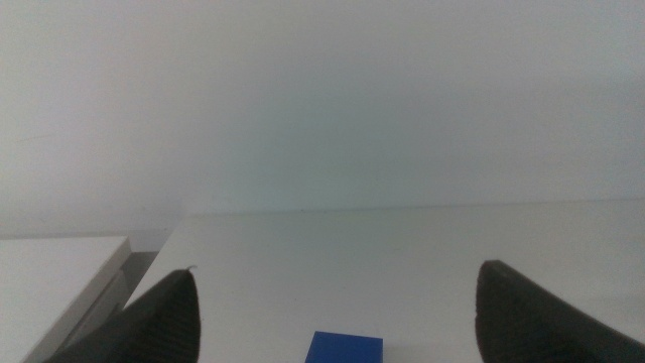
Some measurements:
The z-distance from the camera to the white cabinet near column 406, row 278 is 48.1 cm.
